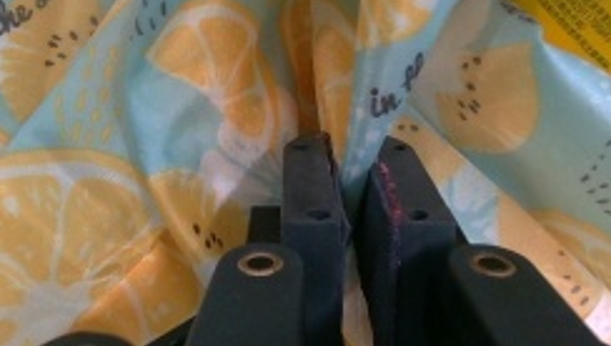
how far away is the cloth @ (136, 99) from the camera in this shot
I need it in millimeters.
Approximately 89 millimeters.
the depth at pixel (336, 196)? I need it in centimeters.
Maybe 8.3 centimeters.
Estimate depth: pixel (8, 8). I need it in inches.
3.6 inches, roughly.
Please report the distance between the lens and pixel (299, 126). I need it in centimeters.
10.7 centimeters.
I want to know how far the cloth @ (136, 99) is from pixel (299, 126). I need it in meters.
About 0.033 meters, straight-line.
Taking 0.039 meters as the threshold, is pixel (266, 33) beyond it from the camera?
Yep
